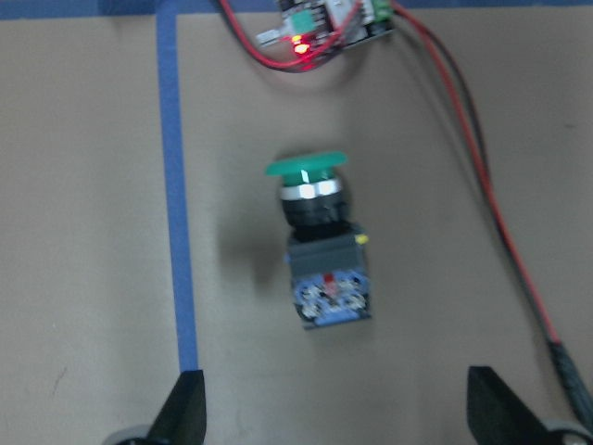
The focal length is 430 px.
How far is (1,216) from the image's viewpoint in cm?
22.0

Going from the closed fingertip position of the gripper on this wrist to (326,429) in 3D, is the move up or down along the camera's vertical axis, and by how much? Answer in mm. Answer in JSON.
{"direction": "down", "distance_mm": 54}

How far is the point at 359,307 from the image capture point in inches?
7.81

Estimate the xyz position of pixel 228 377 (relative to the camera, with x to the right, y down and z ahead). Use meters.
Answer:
(-0.038, 0.082, 0.230)

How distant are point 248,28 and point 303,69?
3.4cm

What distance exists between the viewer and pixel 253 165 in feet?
0.72

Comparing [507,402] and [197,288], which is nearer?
[507,402]

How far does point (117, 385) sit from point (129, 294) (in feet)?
0.17

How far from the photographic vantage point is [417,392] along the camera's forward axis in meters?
0.23

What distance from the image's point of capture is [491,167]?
0.725 feet

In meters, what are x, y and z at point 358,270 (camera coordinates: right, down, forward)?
(0.027, 0.021, 0.196)

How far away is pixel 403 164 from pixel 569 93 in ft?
0.30

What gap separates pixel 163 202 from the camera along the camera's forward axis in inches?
8.67

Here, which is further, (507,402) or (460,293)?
(460,293)

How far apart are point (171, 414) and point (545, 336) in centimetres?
20.2

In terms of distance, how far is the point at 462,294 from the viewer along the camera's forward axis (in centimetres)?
22.8

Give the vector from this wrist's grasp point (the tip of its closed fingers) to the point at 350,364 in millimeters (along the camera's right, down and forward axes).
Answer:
(15, 18, 70)

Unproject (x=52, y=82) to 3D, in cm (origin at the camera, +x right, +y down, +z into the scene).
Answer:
(-12.3, -7.1, 21.4)

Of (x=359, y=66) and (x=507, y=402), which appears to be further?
(x=359, y=66)

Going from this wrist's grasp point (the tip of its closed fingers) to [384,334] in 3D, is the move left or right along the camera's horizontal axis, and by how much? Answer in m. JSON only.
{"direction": "right", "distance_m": 0.033}

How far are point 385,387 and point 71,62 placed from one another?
23.3 cm

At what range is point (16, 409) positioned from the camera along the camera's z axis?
22.9cm

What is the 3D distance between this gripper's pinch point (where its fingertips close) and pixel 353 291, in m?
0.05

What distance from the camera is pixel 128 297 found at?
0.737 ft

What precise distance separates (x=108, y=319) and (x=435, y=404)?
180 millimetres
